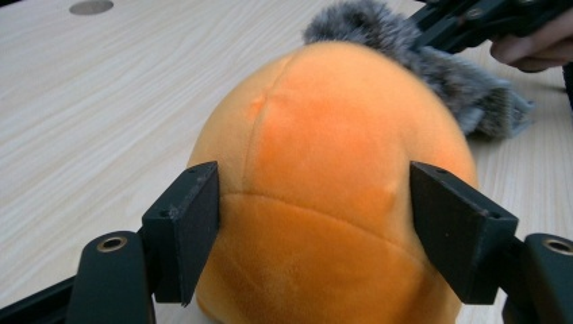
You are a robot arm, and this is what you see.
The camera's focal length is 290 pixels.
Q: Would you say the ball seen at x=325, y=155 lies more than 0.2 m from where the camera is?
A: no
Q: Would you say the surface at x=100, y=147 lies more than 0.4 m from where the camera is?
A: no
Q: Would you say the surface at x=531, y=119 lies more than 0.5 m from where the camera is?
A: no
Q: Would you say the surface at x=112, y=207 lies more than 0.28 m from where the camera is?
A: no
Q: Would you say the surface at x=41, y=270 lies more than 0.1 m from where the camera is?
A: yes
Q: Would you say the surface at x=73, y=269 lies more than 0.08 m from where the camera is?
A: yes
